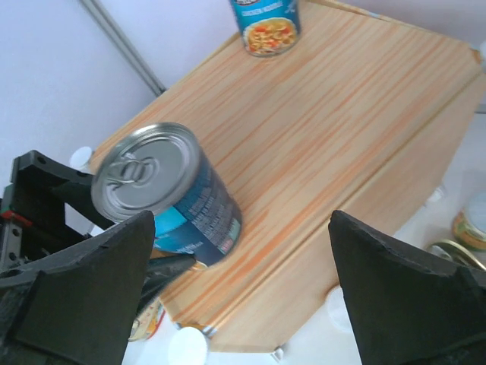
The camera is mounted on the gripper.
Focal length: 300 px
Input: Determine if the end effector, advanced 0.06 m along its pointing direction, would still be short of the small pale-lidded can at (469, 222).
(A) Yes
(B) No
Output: (A) Yes
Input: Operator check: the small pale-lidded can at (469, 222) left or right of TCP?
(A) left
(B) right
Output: (B) right
